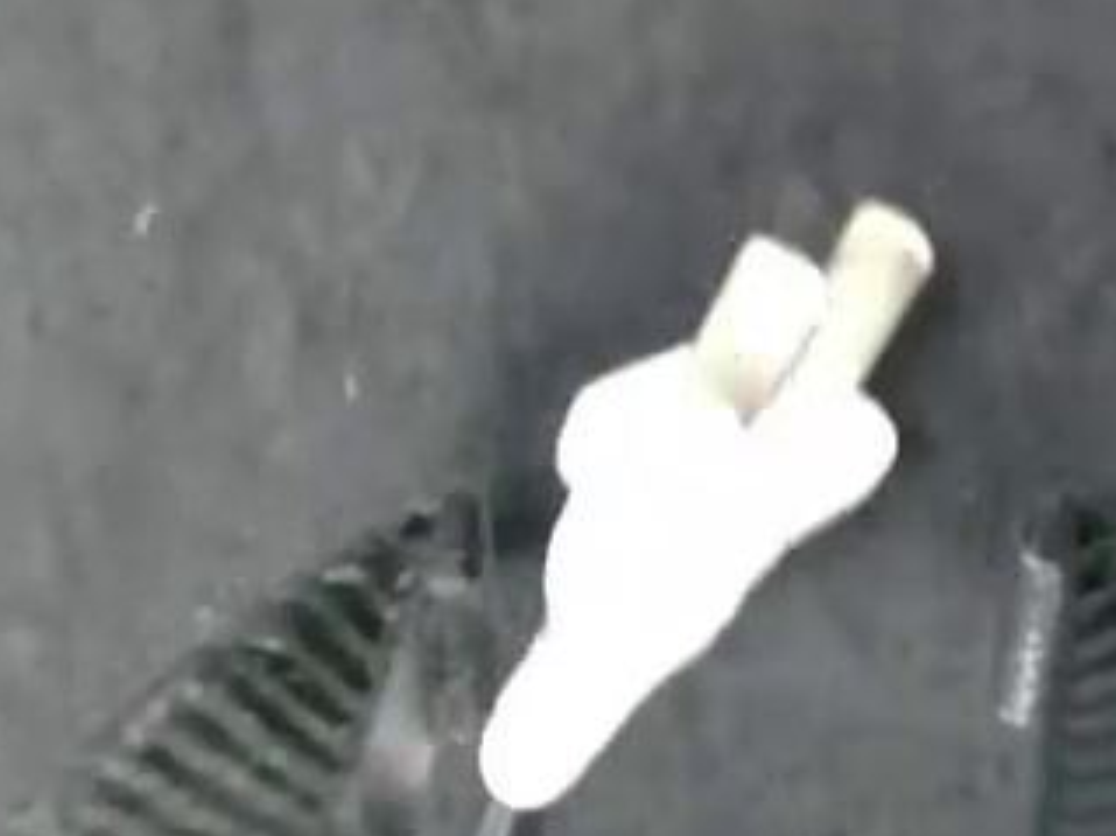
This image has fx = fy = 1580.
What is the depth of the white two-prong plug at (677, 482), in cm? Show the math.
Real span ≈ 1.9 cm
Edge pixels: (584, 387), (765, 572)
Apparent span = √((765 - 584)² + (572 - 387)²) = 259 px
Depth = focal length · real span / apparent span = 1580 · 1.9 / 259 = 11.6 cm
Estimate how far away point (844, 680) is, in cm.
12.9
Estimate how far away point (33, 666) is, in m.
0.13
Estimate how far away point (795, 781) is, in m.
0.13
